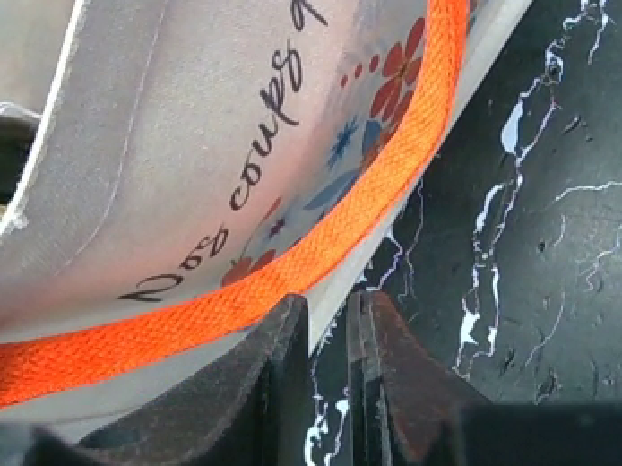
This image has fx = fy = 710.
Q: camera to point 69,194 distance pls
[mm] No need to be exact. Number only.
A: 146
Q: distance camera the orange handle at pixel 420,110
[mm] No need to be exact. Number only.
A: 224
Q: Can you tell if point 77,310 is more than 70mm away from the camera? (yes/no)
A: Yes
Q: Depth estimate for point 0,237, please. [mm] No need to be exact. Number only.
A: 137
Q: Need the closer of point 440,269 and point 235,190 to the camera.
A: point 235,190
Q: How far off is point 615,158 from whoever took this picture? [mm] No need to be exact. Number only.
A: 321
